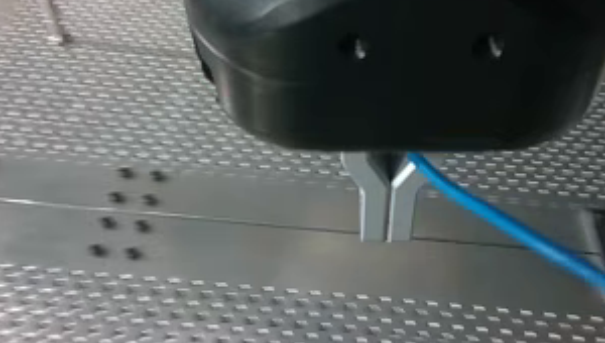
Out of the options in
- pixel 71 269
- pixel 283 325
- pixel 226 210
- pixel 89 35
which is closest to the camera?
pixel 283 325

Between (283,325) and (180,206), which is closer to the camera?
(283,325)

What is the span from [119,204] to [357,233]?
0.723ft

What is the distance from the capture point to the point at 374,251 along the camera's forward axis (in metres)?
0.55

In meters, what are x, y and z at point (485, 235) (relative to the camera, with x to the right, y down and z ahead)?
(0.170, 0.059, 0.561)

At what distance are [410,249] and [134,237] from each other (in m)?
0.25

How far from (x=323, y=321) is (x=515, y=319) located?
0.16 meters

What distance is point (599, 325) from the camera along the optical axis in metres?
0.50

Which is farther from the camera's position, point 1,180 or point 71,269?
point 1,180

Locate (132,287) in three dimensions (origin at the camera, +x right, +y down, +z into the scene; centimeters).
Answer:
(-14.2, 9.7, 51.9)

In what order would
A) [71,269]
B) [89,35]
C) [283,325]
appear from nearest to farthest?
1. [283,325]
2. [71,269]
3. [89,35]

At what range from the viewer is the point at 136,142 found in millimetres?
632

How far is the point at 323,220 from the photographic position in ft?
1.87

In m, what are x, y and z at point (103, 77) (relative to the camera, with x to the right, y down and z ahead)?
(-0.217, -0.103, 0.696)

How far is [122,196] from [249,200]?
0.12 meters

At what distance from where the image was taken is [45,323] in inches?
19.51

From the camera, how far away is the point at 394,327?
495 mm

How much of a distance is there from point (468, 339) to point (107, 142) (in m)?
0.40

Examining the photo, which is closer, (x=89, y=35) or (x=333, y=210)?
(x=333, y=210)

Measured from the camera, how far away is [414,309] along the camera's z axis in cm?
50.7

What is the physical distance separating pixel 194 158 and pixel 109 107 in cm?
11.9

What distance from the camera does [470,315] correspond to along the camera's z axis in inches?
19.83

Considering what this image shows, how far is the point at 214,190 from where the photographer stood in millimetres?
590
